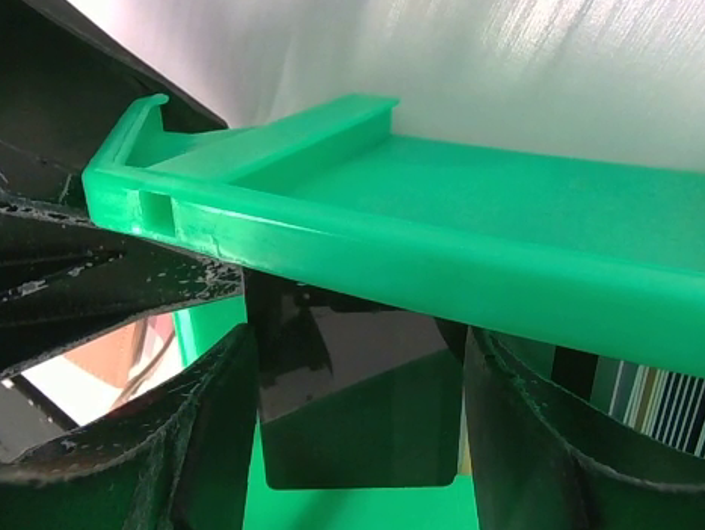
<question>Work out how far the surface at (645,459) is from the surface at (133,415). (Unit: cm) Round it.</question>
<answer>7 centimeters</answer>
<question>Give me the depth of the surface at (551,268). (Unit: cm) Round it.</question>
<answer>7 centimeters</answer>
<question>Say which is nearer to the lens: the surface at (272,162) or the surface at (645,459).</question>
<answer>The surface at (645,459)</answer>
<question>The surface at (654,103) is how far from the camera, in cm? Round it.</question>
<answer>12 centimeters</answer>
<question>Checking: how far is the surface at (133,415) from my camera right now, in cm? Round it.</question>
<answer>9 centimeters</answer>
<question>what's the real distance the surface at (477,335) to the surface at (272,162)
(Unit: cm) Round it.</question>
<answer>5 centimeters</answer>
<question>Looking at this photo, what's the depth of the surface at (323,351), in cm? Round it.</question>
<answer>13 centimeters</answer>
